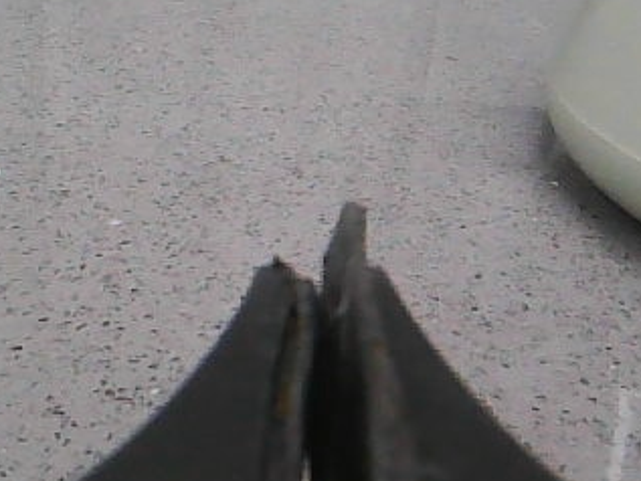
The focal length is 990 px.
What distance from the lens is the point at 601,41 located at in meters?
0.344

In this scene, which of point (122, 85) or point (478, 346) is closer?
point (478, 346)

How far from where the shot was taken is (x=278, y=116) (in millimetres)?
425

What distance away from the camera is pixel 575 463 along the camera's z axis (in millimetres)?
251

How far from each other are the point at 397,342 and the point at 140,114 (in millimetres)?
324

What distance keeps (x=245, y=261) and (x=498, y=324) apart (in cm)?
8.0

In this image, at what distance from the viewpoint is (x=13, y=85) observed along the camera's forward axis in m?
0.419

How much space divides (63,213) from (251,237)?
62 millimetres

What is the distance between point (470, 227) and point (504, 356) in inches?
3.04

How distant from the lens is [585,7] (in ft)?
1.174

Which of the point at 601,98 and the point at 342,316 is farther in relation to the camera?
the point at 601,98

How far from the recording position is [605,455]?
25.6cm

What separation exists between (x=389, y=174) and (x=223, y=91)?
3.92 inches

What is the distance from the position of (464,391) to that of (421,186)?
289mm

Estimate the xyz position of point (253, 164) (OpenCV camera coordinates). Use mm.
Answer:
(-26, -29, 380)

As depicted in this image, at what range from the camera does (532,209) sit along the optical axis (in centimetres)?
37.5

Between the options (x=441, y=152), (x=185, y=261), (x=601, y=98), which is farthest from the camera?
(x=441, y=152)

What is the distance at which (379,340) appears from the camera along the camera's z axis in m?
0.102

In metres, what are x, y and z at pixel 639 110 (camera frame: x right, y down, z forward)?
(0.106, -0.043, 0.327)

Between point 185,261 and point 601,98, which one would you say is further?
point 601,98

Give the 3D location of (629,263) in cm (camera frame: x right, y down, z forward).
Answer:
(10.7, 0.8, 34.5)

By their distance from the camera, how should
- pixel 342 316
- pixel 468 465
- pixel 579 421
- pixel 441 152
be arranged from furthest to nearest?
pixel 441 152, pixel 579 421, pixel 342 316, pixel 468 465

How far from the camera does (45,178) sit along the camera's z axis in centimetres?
34.9
